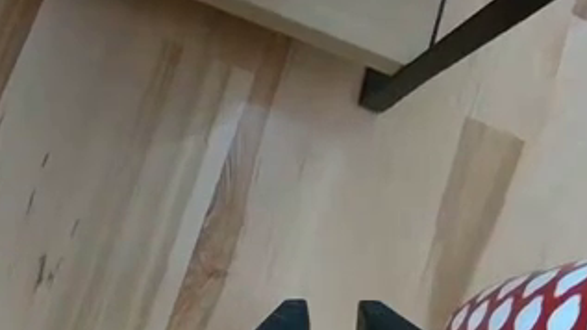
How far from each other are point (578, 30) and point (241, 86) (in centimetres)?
16.8

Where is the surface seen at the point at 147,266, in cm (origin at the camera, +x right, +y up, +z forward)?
(-5.7, -3.9, 22.8)

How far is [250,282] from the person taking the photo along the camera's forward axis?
0.774 ft

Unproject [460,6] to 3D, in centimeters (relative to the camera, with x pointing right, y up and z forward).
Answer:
(7.6, 7.2, 28.4)

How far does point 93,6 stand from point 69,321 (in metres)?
0.124

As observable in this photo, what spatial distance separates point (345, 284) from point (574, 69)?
0.154m

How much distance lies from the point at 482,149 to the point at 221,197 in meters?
0.119

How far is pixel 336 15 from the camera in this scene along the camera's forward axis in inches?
8.52

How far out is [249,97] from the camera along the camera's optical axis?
25.2cm

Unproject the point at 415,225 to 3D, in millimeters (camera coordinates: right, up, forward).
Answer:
(52, -26, 257)

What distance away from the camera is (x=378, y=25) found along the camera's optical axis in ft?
0.720

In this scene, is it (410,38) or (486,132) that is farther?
(486,132)

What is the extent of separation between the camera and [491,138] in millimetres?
274

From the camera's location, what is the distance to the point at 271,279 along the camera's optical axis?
238 millimetres

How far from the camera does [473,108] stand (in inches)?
10.82

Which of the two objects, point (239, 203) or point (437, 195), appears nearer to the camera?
point (239, 203)

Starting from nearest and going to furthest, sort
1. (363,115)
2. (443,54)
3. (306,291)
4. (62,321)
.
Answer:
(443,54)
(62,321)
(306,291)
(363,115)

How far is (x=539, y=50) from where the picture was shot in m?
0.289

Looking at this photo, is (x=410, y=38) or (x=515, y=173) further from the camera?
(x=515, y=173)

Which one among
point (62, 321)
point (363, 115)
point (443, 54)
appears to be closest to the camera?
point (443, 54)

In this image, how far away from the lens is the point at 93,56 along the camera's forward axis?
240mm

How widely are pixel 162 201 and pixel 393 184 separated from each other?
98 mm

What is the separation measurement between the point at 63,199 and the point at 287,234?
3.47 inches
